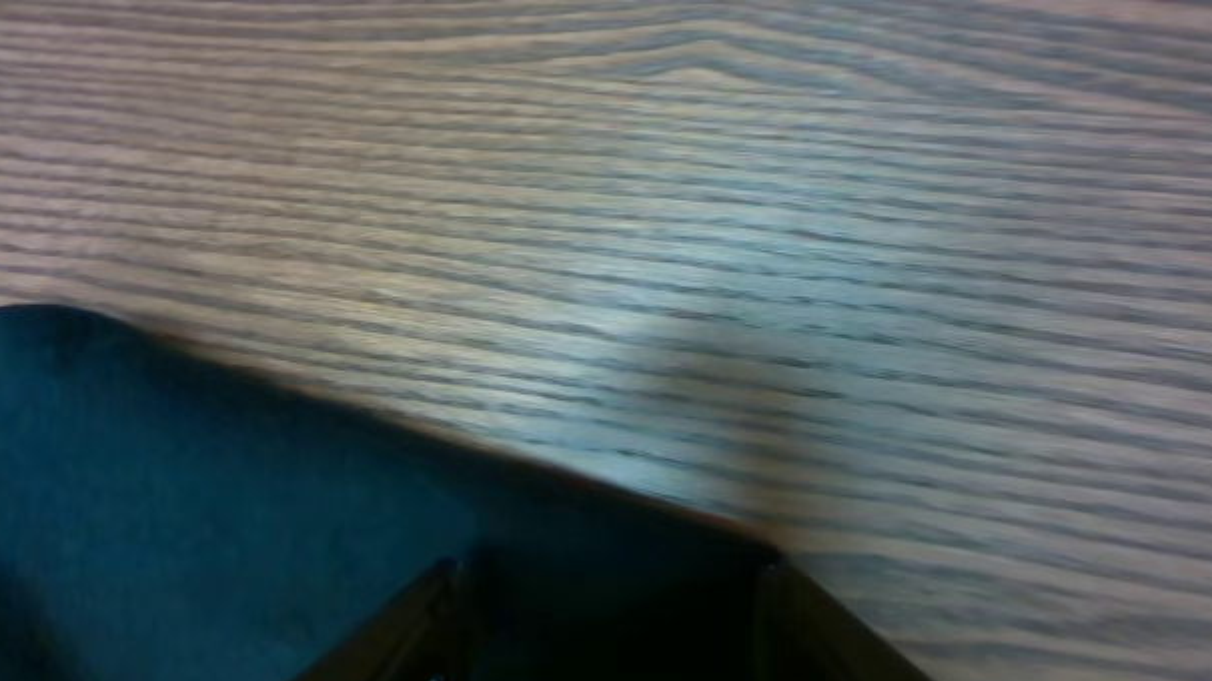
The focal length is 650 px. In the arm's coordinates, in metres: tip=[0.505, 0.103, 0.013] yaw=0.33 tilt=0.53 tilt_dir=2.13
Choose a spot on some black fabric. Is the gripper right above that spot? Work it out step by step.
Black fabric: pixel (213, 513)
Going straight down, the gripper lands at: (621, 573)
Error right in the image ≈ -0.077 m
Error up in the image ≈ 0.007 m
Image right, in the arm's axes = (cos(yaw), sin(yaw)) = (cos(0.33), sin(0.33)) = (0.946, 0.324)
Image up, in the arm's axes = (-sin(yaw), cos(yaw)) = (-0.324, 0.946)
Move = error right × image right + error up × image up = -0.077 × (0.946, 0.324) + 0.007 × (-0.324, 0.946) = (-0.075, -0.018) m
Goal = tip + move = (0.505, 0.103) + (-0.075, -0.018) = (0.430, 0.085) m
Length of the move = √((-0.075)² + (-0.018)²) = 0.077 m
Lined up (within 0.02 m)? 0.077 ≥ 0.02, so no
